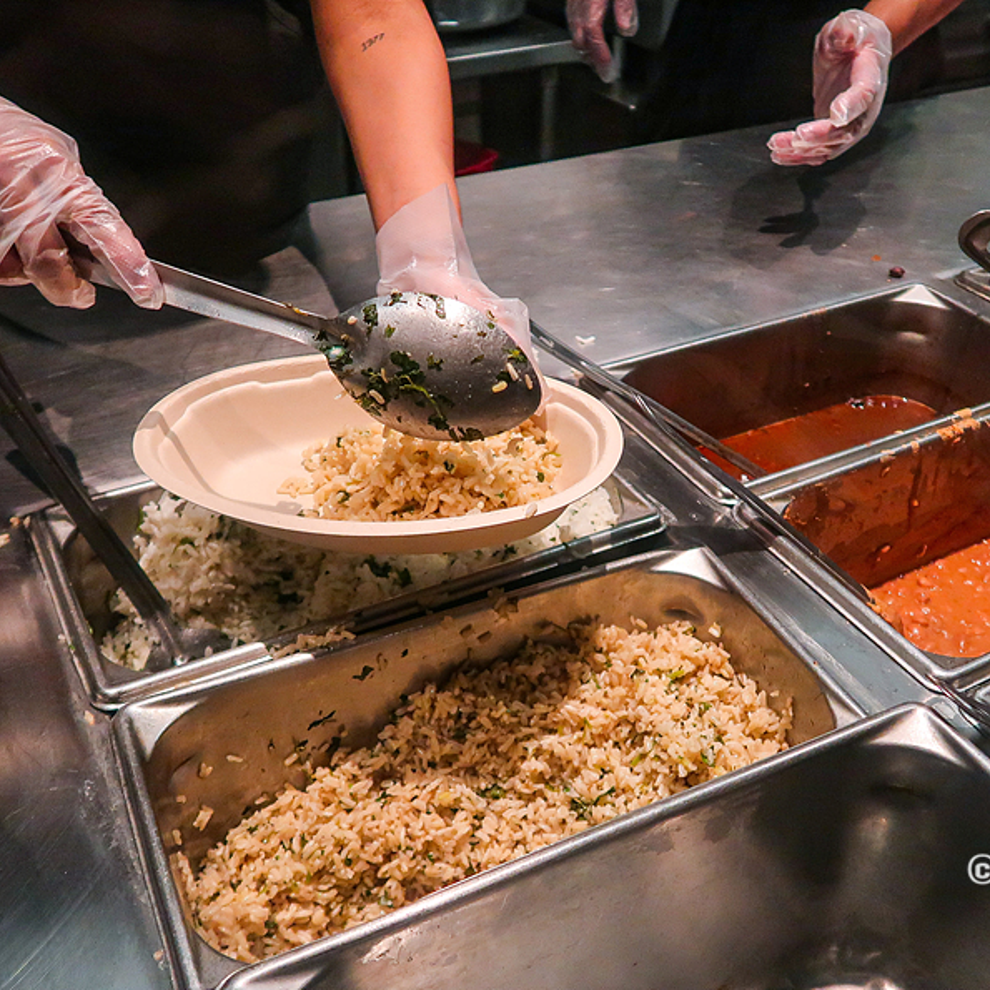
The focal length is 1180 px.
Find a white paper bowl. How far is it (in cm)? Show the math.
Position in the image: (305, 411)
Opposite edges: (135, 438), (604, 478)
Size in pixels = √((604 - 135)² + (478 - 438)²) = 471 px
True size ≈ 23.3 cm
Distance from the camera = focal length · true size / size in pixels = 1180 · 23.3 / 471 = 58.4 cm
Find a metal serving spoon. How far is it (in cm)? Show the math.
Position in the image: (386, 355)
Opposite edges: (74, 255), (539, 401)
Size in pixels = √((539 - 74)² + (401 - 255)²) = 487 px
True size ≈ 22.9 cm
Distance from the camera = focal length · true size / size in pixels = 1180 · 22.9 / 487 = 55.5 cm
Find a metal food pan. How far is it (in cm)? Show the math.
Position in the image: (123, 514)
Opposite edges: (59, 614), (663, 529)
Size in pixels = √((663 - 59)² + (614 - 529)²) = 610 px
True size ≈ 29.4 cm
Distance from the camera = focal length · true size / size in pixels = 1180 · 29.4 / 610 = 56.9 cm
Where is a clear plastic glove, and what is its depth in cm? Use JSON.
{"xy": [0, 192], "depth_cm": 50.5}
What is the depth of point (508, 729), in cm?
54.7
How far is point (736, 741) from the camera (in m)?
0.534
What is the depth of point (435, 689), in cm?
56.0
